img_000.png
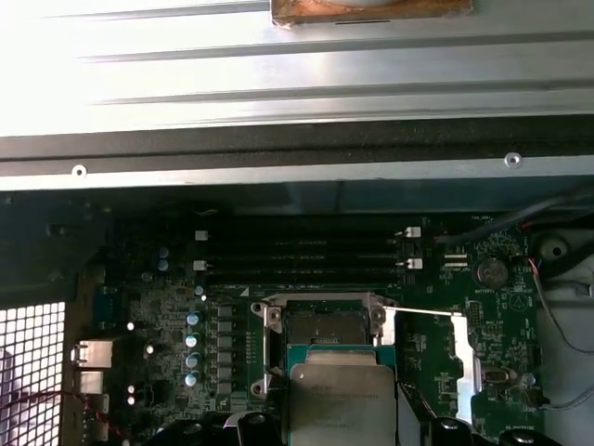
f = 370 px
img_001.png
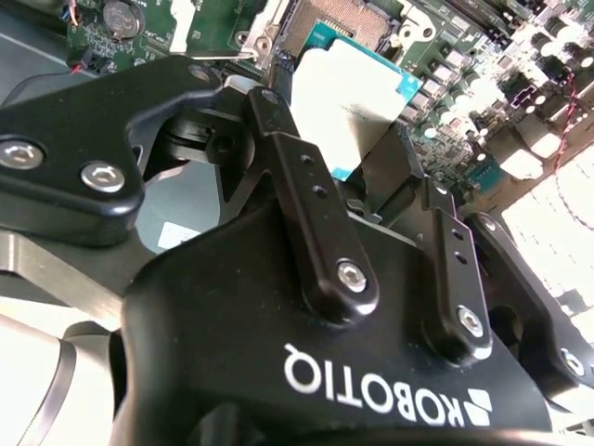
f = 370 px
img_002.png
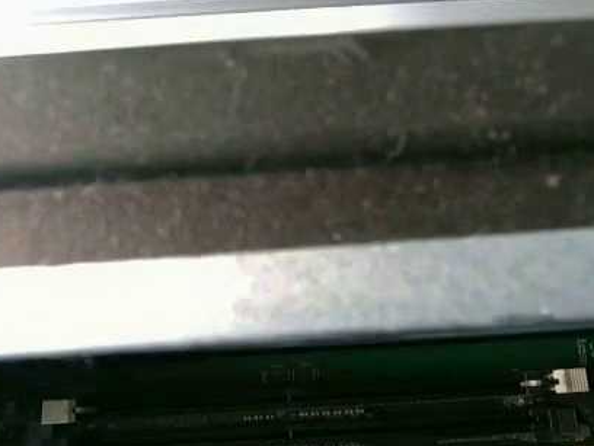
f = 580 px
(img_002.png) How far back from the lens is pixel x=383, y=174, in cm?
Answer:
3.4 centimeters.
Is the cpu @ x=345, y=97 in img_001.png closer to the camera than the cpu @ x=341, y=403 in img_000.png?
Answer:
Yes.
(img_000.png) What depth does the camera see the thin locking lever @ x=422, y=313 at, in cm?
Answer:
25.2 centimeters.
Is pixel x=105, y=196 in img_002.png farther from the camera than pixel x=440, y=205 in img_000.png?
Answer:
No.
